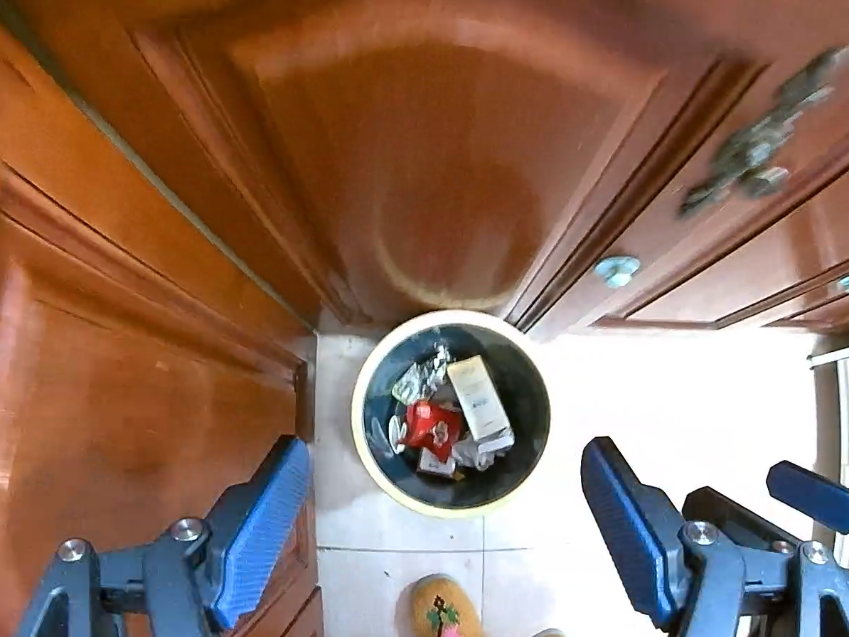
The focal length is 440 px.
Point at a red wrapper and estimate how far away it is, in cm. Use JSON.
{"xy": [431, 426], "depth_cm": 63.1}
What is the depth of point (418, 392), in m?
0.65
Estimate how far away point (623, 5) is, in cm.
11.8
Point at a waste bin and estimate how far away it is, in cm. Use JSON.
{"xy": [471, 333], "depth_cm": 56.6}
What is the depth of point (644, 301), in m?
0.54
